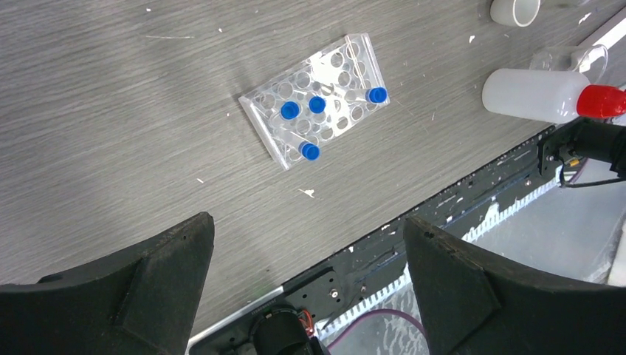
> Moving the white squeeze bottle at x=542, y=95 which way, right or left, would make it less off-centre in the picture?
left
> Nudging the white squeeze bottle at x=542, y=95 so it sits nearer the image's vertical centre line means moving it which way, left or right?
left
